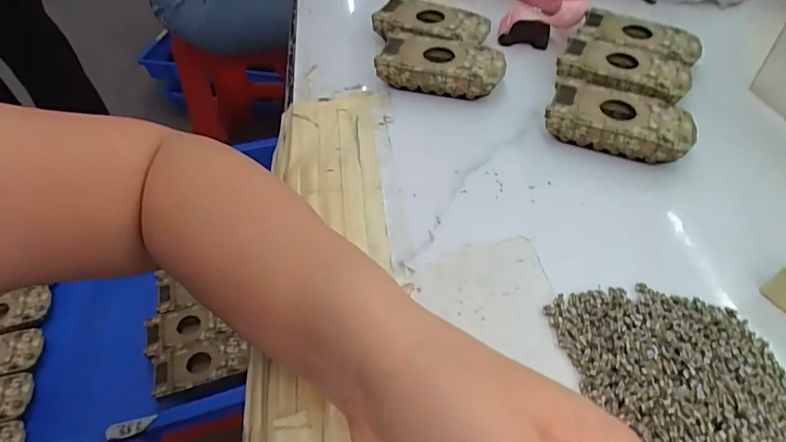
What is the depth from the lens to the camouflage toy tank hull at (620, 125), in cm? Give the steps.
Edges: (548, 105), (696, 141)
True size across the line of sight ≈ 10.8 cm
Size in the image = √((696 - 548)² + (141 - 105)²) = 152 px
Focal length ≈ 480 px
Depth = focal length · true size / size in the image = 480 · 10.8 / 152 = 34.1 cm
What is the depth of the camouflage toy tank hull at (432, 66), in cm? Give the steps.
Edges: (375, 56), (503, 77)
True size across the line of sight ≈ 10.3 cm
Size in the image = √((503 - 375)² + (77 - 56)²) = 130 px
Depth = focal length · true size / size in the image = 480 · 10.3 / 130 = 38.0 cm
